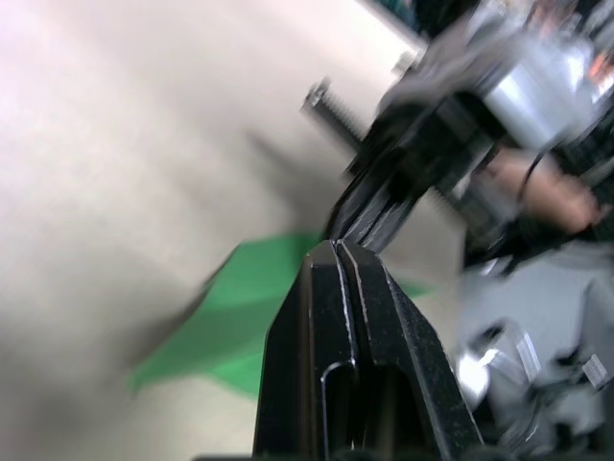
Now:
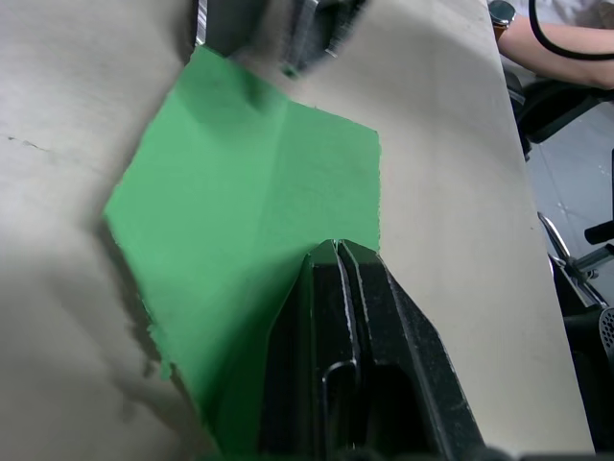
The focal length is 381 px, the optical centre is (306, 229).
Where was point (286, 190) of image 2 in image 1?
hidden
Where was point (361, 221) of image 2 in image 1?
hidden
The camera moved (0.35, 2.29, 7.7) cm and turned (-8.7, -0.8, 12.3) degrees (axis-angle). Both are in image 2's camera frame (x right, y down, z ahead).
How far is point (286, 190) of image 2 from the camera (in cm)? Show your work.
In image 1: hidden, so can't triangulate
Depth by eye ~ 10.6 cm
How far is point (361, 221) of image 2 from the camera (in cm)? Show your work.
In image 1: hidden, so can't triangulate
Depth by eye ~ 11.1 cm
